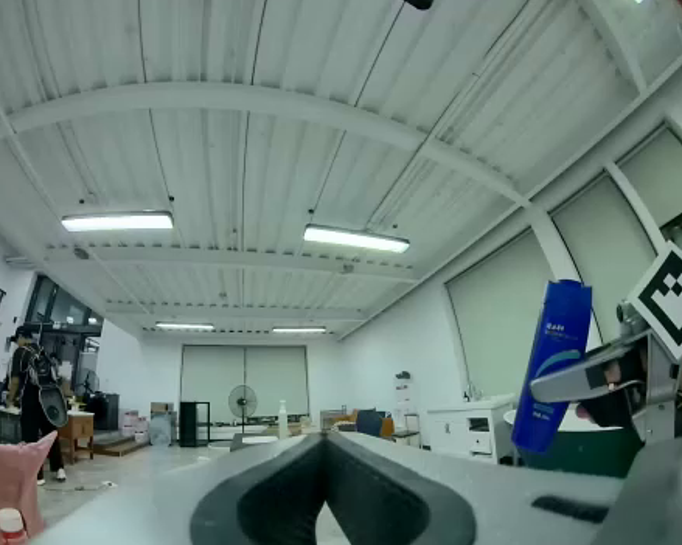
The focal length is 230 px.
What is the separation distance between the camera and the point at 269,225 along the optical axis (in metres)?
2.544

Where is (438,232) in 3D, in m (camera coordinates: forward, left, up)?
(2.973, -1.255, 0.541)

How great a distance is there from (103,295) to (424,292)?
19.293ft

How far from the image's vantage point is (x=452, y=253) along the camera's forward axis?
3.119m

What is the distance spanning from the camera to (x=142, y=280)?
2.993m

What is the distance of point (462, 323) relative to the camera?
127.04 inches

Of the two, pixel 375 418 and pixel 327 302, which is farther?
pixel 327 302

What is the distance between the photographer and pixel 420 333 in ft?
12.573

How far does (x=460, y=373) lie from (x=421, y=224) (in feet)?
6.923

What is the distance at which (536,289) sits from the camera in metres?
2.349

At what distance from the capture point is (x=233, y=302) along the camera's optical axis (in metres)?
4.104

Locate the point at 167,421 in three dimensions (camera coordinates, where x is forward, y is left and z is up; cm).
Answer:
(372.9, 389.7, -320.9)

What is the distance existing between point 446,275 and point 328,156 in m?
2.580

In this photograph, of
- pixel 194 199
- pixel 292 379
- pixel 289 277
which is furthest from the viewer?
pixel 292 379

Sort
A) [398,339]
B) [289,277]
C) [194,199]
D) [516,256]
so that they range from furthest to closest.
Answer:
[398,339], [289,277], [516,256], [194,199]

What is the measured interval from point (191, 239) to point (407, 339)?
12.298 ft

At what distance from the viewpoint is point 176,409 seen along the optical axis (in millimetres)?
4176

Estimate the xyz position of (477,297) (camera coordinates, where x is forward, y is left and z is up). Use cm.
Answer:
(308.3, -192.6, -29.6)

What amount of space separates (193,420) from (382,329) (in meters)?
4.695

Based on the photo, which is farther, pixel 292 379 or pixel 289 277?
pixel 292 379

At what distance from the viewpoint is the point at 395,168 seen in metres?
2.093

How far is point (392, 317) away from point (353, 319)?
0.888 m

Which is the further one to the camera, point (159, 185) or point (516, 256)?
point (516, 256)
